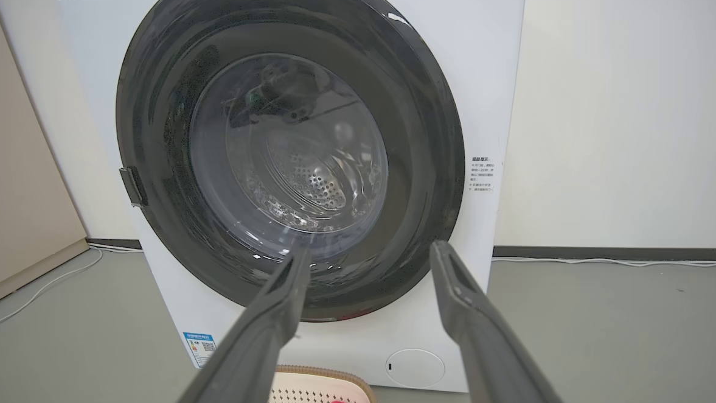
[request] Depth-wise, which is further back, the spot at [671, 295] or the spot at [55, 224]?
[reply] spot at [55, 224]
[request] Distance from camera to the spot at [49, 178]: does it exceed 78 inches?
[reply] No
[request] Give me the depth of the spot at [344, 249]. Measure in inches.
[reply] 17.4
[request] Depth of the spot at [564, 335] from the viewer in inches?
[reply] 25.7
